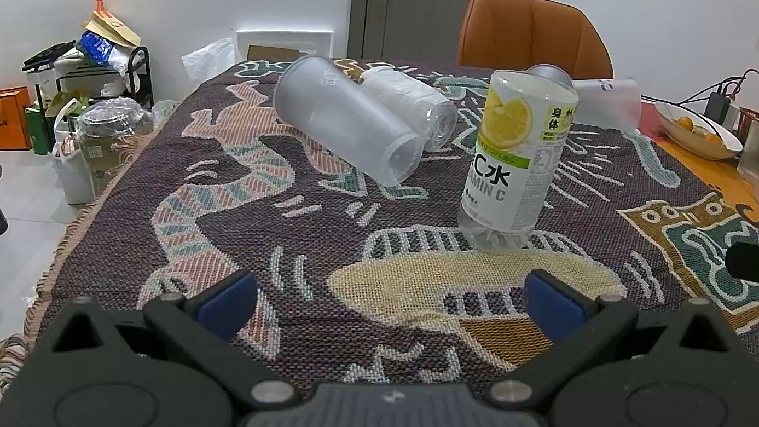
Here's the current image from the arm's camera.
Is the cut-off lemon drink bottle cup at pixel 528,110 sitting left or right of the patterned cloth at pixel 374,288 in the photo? Right
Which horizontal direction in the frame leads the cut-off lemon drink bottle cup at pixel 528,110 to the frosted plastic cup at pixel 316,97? Left
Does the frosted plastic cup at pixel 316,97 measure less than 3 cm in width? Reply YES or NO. NO
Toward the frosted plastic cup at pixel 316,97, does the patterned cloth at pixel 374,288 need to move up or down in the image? Up
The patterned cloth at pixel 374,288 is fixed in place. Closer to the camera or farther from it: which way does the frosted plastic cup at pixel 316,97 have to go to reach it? Closer
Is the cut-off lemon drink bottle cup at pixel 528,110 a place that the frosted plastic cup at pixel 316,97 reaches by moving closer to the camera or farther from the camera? Closer
